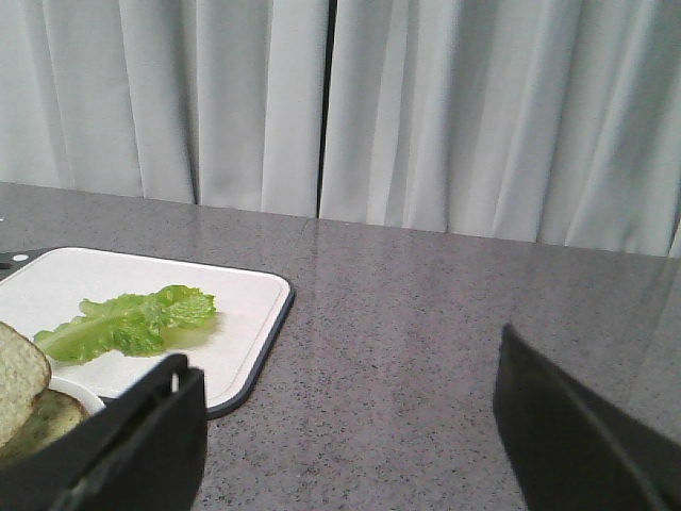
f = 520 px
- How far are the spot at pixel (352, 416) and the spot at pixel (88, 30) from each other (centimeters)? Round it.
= 65
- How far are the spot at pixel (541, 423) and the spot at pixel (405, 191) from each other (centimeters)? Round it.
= 72
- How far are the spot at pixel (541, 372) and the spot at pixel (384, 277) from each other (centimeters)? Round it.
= 56
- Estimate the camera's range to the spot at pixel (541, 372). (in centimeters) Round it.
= 10
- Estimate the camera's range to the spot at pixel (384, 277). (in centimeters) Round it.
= 66
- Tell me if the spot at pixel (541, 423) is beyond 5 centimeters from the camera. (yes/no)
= Yes.
